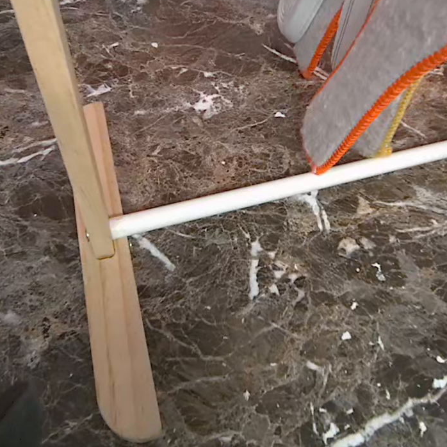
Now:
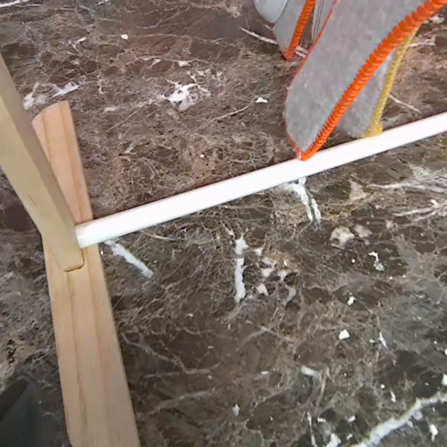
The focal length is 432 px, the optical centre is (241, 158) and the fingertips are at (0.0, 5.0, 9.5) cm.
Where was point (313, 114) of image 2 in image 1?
[330, 133]
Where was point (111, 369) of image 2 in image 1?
[136, 350]
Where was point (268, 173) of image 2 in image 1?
[285, 183]
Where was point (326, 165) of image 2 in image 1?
[338, 180]
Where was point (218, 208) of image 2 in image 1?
[236, 212]
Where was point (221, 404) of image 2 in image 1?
[233, 389]
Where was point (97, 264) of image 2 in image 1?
[126, 254]
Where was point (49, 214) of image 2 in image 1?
[95, 206]
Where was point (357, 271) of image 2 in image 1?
[361, 279]
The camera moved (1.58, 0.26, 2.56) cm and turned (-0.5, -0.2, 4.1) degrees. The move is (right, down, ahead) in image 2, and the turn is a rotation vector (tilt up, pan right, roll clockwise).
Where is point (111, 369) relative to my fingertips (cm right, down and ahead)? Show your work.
In image 1: (136, 350)
Lens distortion: small
Without the rotation = (136, 350) rotated by (0.5, 0.2, -4.1) degrees = (152, 352)
Parallax in x = 152 − 111 = 41 px
Pixels from centre = 152 − 241 = -89 px
Depth = (focal length × move right − pixels from centre × move ahead) ÷ parallax = (432 × 1.58 − (-89) × 2.56) ÷ 41 = (682.56 − (-227.84)) ÷ 41 = 910.4 ÷ 41 = 22.2 cm
Right of the camera ≈ -6.7 cm
Down from the camera ≈ 10.2 cm
Offset = (right, down, depth) − fingertips = (-6.7, 10.2, 22.2) − (0.0, 5.0, 9.5) = (-6.7, 5.2, 12.7) cm
Between the fingers? no
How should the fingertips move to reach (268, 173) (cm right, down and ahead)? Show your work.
In image 1: (285, 183)
Lens distortion: small
Without the rotation = (285, 183) rotated by (0.5, 0.2, -4.1) degrees = (288, 176)
Parallax in x = 288 − 268 = 20 px
Pixels from centre = 288 − 241 = 47 px
Depth = (focal length × move right − pixels from centre × move ahead) ÷ parallax = (432 × 1.58 − 47 × 2.56) ÷ 20 = (682.56 − 120.32) ÷ 20 = 562.24 ÷ 20 = 28.1 cm
Right of the camera = (x − centre x) × depth ÷ focal length = (268 − 241) × 28.1 ÷ 432 = 1.8 cm
Down from the camera = (y − centre y) × depth ÷ focal length = (173 − 158) × 28.1 ÷ 432 = 1.0 cm
Offset = (right, down, depth) − fingertips = (1.8, 1.0, 28.1) − (0.0, 5.0, 9.5) = (1.8, -4.0, 18.6) cm
Between the fingers? no
